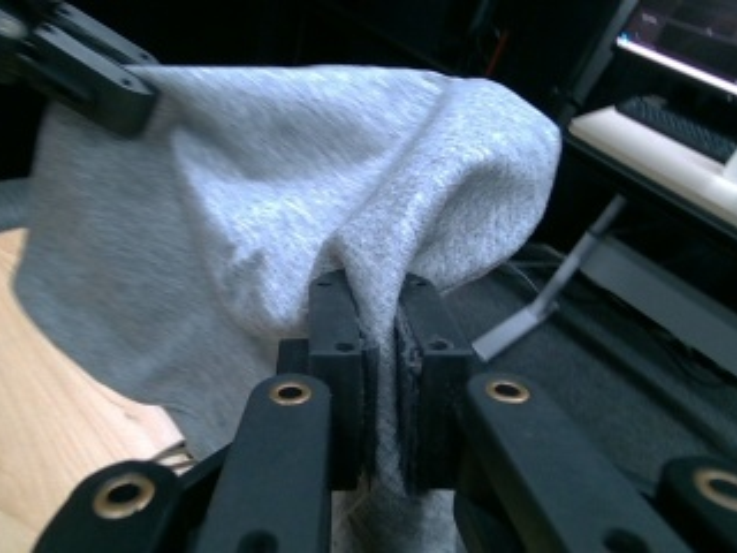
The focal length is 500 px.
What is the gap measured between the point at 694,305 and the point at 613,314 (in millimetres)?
479

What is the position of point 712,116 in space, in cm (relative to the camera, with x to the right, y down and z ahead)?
(87.2, -40.8, 134.9)

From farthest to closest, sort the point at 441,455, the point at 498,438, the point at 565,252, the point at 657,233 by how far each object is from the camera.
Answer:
the point at 565,252
the point at 657,233
the point at 441,455
the point at 498,438

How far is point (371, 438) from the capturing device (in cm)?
9.1

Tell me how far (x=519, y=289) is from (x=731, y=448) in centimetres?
77.7

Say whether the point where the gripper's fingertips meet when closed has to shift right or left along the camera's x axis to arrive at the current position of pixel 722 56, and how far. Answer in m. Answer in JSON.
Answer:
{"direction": "right", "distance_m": 0.845}

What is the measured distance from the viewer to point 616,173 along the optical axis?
3.203 feet

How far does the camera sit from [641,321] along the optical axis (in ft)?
6.413

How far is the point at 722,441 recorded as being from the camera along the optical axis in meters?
1.630

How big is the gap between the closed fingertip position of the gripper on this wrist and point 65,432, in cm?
39.2

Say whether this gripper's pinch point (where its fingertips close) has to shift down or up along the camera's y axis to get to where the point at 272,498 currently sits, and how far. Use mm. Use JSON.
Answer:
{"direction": "down", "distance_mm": 18}

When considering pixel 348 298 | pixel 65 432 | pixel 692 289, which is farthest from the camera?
pixel 692 289

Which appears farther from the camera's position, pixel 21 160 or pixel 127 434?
pixel 21 160

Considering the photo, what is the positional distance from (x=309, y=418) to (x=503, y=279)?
1908 mm

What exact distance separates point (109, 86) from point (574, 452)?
0.572ft

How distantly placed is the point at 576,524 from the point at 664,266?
1.730m

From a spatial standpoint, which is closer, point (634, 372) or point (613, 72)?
point (613, 72)

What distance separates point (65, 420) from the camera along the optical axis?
0.398 metres

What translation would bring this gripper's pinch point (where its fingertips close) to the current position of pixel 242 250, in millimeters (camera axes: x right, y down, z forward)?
(-40, -15, 51)

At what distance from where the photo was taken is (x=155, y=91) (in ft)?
0.549

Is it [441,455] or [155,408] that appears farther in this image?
[155,408]

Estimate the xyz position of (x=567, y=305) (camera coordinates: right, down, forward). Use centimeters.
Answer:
(73.2, 10.6, 192.5)

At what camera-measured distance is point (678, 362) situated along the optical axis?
1864mm

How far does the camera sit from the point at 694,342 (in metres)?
1.527

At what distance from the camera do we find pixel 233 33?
1.513m

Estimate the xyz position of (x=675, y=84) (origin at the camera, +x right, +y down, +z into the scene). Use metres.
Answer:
(0.797, -0.503, 1.373)

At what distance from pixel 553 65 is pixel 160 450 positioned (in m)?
1.573
